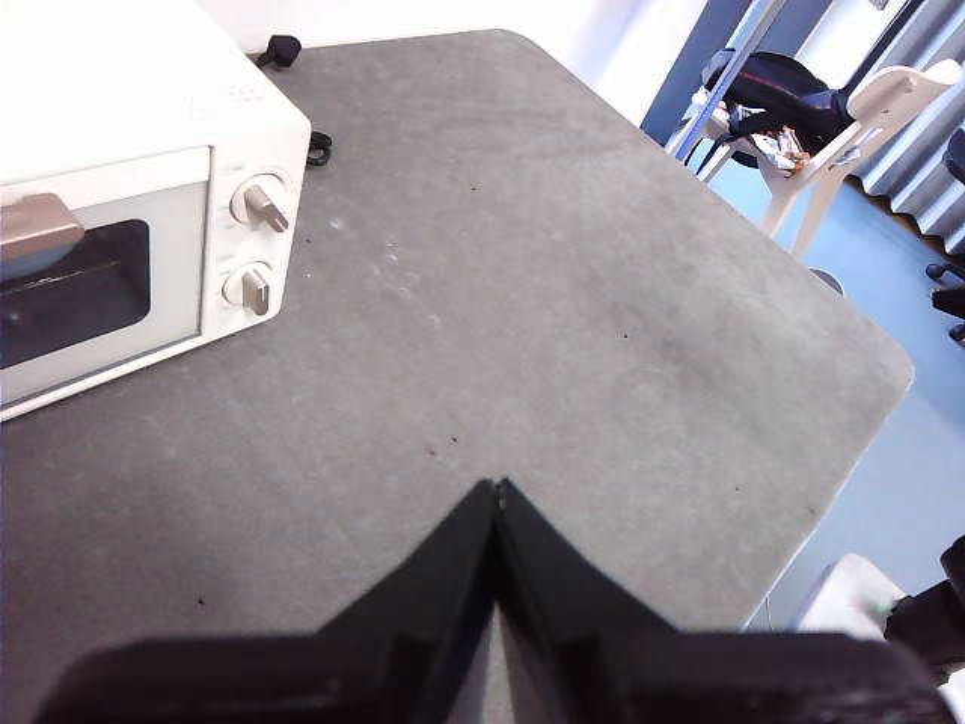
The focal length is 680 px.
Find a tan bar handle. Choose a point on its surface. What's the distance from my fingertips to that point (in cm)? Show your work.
Where the fingertips would meet: pixel (499, 527), depth ~ 12.3 cm
Tan bar handle: pixel (38, 222), depth ~ 31.2 cm
Forward = object depth - fingertip depth = 31.2 - 12.3 = 18.9 cm
Right of the fingertips ~ -20.8 cm
Down from the fingertips ~ -9.4 cm
Straight-line distance = sqrt(forward**2 + right**2 + down**2) = sqrt(18.9**2 + (-20.8)**2 + (-9.4)**2) = 29.6 cm
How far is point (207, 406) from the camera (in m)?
0.497
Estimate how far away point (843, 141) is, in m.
1.742
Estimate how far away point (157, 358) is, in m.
0.475
